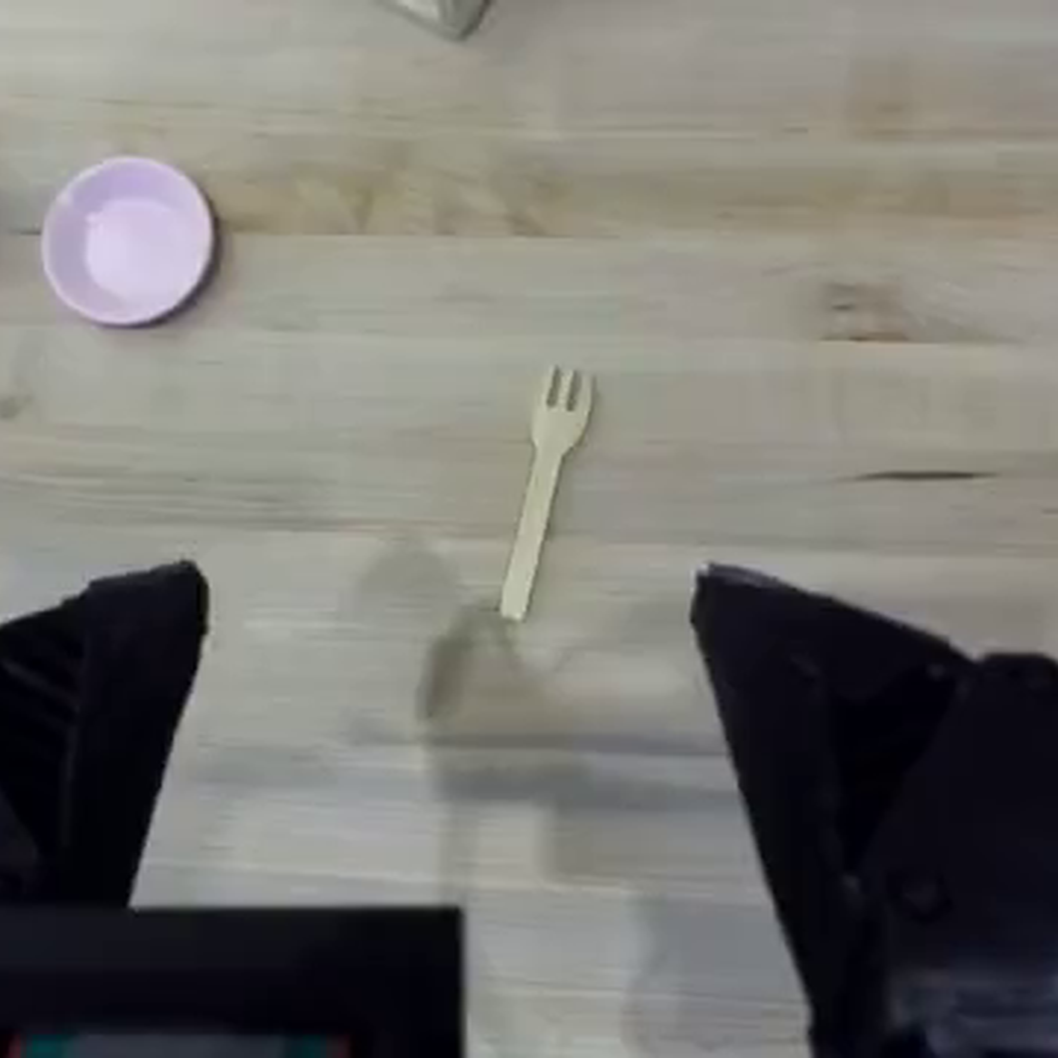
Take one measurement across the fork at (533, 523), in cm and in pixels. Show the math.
Physical size ≈ 11.1 cm
Endpoints: (510, 618), (572, 370)
Apparent size = √((572 - 510)² + (618 - 370)²) = 256 px
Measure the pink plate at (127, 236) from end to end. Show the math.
Physical size ≈ 8.1 cm
Endpoints: (42, 242), (216, 242)
Apparent size = 216 - 42 = 174 px
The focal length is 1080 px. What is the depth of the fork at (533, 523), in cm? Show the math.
Depth = focal length × physical size / apparent size = 1080 × 11.1 / 256 = 46.8 cm
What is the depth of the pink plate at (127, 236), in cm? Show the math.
Depth = focal length × physical size / apparent size = 1080 × 8.1 / 174 = 50.3 cm
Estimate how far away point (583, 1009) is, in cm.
43.7
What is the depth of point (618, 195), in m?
0.480
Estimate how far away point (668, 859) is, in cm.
44.2
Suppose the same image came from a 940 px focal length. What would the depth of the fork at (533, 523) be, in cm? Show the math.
Depth = focal length × physical size / apparent size = 940 × 11.1 / 256 = 40.8 cm
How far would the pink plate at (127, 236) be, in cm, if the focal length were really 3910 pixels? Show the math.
Depth = focal length × physical size / apparent size = 3910 × 8.1 / 174 = 182.0 cm
